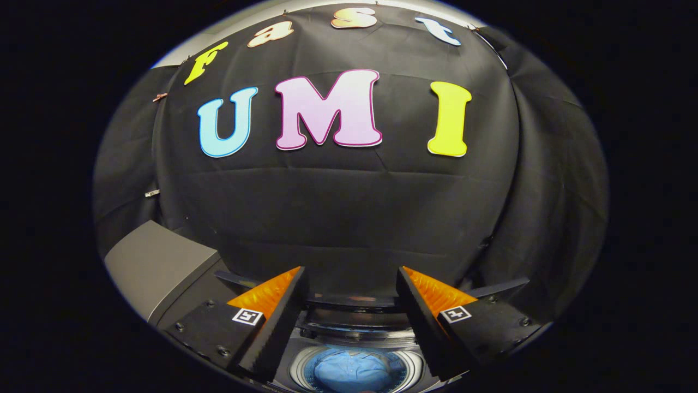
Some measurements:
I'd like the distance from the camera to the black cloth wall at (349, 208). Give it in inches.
25.4 inches

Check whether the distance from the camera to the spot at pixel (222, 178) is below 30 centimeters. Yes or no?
no

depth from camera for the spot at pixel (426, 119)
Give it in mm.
519 millimeters

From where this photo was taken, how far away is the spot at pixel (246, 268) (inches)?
31.6 inches

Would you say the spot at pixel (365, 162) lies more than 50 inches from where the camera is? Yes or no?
no

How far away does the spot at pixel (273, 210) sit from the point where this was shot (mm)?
673 millimeters

